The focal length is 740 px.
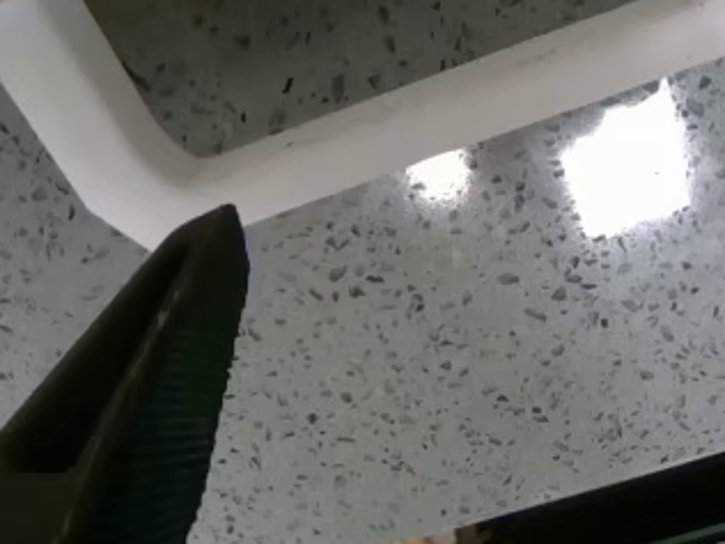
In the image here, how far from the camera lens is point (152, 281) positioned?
0.340ft

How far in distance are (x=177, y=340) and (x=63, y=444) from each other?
19 mm

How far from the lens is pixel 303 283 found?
0.635ft

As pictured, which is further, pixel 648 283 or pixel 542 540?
pixel 542 540

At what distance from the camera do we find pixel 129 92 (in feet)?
0.495

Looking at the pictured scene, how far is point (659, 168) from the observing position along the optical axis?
6.70 inches

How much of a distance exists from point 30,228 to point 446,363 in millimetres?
109

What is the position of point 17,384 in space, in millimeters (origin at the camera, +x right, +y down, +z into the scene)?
(-93, 30, 216)

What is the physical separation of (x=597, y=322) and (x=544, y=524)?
16.7 cm

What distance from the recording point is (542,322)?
0.193 metres

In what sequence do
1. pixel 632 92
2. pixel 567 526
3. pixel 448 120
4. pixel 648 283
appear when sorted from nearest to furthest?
pixel 448 120, pixel 632 92, pixel 648 283, pixel 567 526

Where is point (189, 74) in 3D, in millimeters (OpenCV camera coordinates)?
(-38, -44, 171)

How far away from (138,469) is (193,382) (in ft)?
0.060

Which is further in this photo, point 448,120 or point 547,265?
point 547,265

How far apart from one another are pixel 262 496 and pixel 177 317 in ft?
0.473

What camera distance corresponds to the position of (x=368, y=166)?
0.142 meters

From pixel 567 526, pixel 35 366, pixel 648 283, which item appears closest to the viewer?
pixel 648 283

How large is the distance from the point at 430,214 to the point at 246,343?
0.061 m

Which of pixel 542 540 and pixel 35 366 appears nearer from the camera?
pixel 35 366

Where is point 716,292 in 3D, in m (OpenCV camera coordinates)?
(0.093, 0.006, 0.184)

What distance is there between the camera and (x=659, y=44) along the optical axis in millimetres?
126

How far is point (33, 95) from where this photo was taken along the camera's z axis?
14.0 centimetres

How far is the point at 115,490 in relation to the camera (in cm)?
8.0
